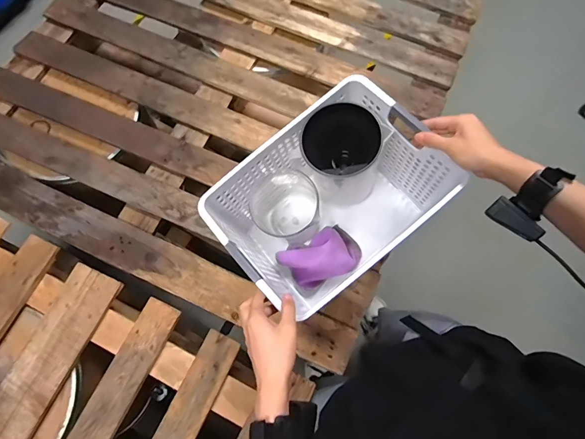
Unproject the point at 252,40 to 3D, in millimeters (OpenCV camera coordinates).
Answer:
(-111, -488, 1015)

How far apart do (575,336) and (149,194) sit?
1.239m

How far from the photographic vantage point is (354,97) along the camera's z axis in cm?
63.3

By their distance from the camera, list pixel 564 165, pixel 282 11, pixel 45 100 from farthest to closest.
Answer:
1. pixel 564 165
2. pixel 282 11
3. pixel 45 100

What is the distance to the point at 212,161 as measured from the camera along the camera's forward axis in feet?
2.926

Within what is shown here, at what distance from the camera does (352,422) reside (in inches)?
20.92

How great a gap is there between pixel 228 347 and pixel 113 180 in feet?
1.529

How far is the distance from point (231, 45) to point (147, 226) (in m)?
0.535

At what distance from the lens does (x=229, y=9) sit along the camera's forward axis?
1051 mm

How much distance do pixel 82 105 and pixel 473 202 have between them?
1123 millimetres

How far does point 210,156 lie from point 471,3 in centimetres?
85.5

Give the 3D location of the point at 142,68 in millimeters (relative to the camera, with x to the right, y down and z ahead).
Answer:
(-455, -456, 1121)

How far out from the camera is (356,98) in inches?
24.94

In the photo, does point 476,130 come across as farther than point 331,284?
No

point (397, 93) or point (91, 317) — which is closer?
point (91, 317)

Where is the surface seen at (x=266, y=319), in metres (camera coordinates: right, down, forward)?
(-0.034, 0.129, 0.478)

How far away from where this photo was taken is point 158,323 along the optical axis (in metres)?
0.783

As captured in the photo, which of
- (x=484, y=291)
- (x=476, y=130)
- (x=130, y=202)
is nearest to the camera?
(x=476, y=130)

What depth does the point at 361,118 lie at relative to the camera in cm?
63.3

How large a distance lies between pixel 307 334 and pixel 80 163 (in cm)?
66.2

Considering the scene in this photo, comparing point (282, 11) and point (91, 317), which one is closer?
point (91, 317)

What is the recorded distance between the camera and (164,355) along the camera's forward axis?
0.767 metres

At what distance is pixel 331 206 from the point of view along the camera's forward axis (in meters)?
0.772
